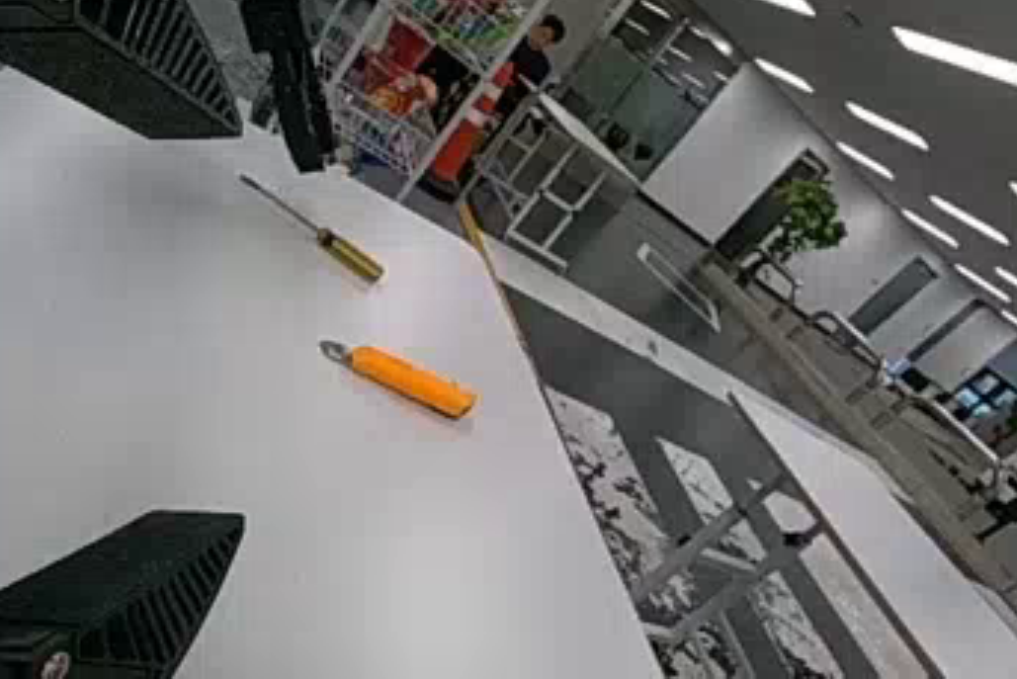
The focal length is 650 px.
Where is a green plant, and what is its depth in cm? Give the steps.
Location: (813, 229)
Edges: (789, 181), (810, 249)
Apparent span = √((810 − 789)² + (249 − 181)²) = 71 px
True span ≈ 79.0 cm
Depth = focal length × true span / apparent span = 650 × 79.0 / 71 = 723.2 cm
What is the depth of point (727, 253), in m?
7.444
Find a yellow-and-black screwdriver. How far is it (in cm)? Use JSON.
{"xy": [354, 259], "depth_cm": 69.1}
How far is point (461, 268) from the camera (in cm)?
90.1
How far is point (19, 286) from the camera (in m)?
0.402
